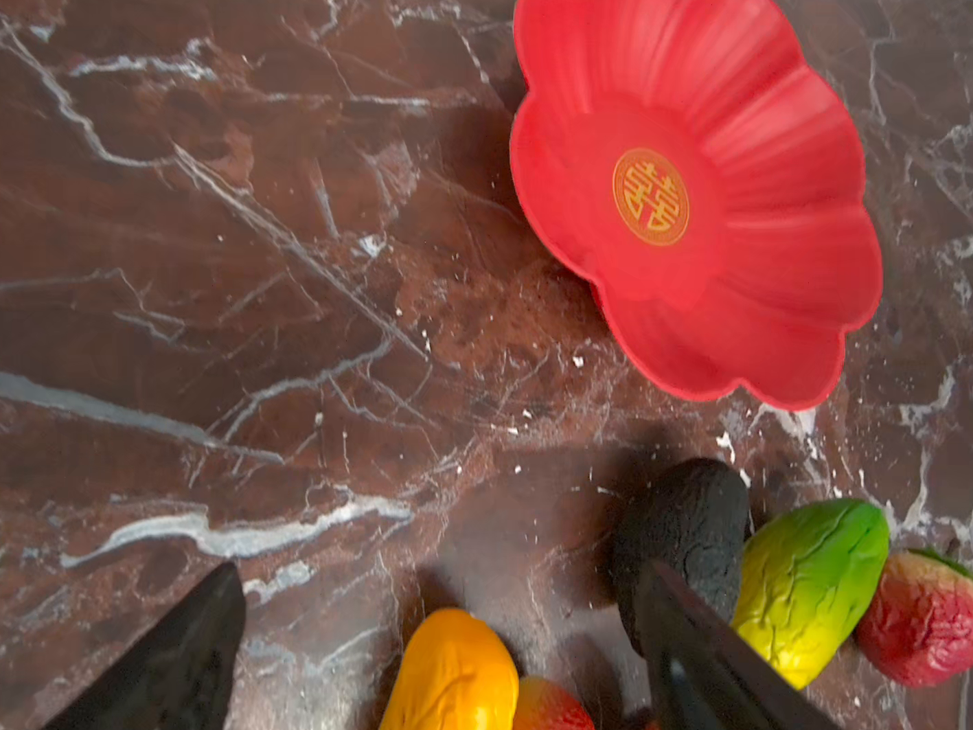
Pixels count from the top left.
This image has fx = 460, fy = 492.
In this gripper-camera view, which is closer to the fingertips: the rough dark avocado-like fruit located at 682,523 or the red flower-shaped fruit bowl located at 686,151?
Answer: rough dark avocado-like fruit
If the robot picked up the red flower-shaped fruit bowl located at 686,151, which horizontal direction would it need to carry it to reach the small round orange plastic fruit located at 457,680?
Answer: left
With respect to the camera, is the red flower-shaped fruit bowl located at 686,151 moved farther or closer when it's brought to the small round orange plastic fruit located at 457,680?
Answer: closer
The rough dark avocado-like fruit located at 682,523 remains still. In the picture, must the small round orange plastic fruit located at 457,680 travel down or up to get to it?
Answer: up
